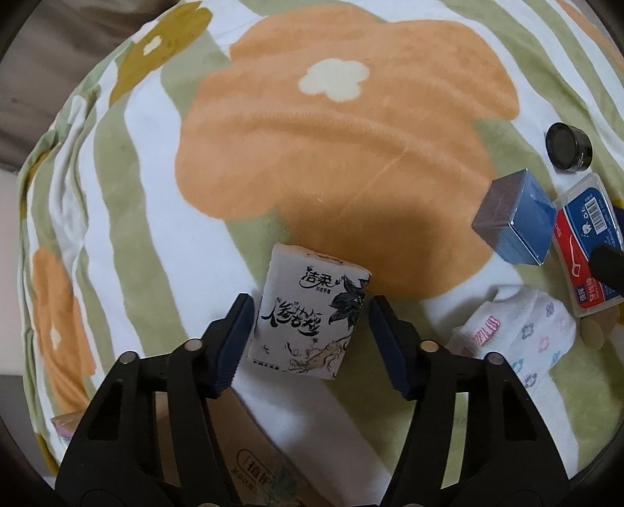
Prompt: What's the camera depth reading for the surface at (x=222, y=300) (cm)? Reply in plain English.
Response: The camera is 13.8 cm from the surface at (x=222, y=300).

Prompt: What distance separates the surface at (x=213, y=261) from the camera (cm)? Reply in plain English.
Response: 14.4 cm from the camera.

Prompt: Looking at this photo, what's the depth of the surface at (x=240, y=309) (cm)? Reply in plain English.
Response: It's roughly 10.0 cm from the lens.

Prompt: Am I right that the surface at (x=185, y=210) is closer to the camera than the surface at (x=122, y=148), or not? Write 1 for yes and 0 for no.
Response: 1

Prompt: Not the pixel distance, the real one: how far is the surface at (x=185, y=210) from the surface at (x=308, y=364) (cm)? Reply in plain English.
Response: I get 13.2 cm.

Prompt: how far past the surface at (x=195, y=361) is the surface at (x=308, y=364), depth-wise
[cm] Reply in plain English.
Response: About 3.9 cm further away.

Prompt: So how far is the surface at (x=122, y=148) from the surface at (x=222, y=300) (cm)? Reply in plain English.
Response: It comes to 22.6 cm.

